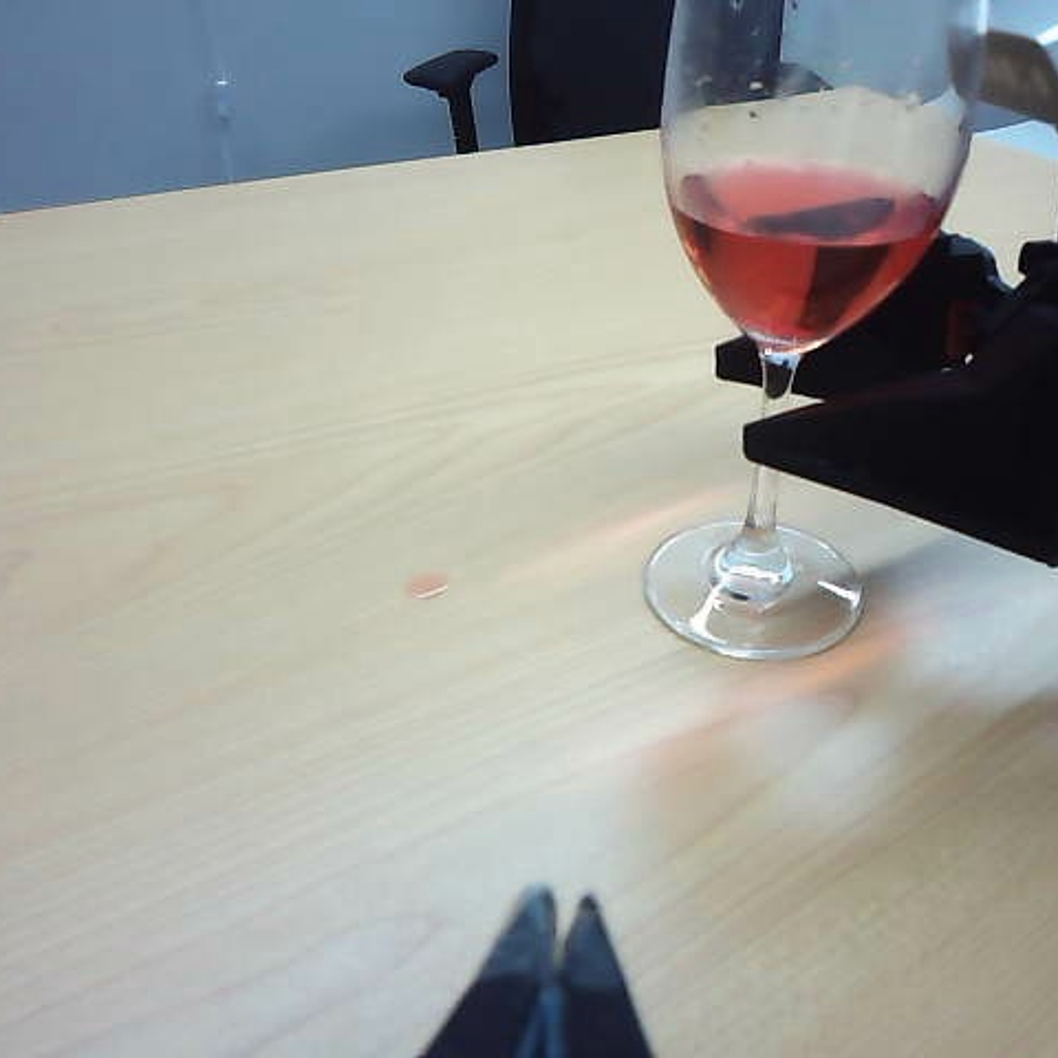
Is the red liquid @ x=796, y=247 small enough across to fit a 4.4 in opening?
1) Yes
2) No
1) Yes
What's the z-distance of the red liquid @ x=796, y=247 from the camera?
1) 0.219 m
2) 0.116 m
1) 0.219 m
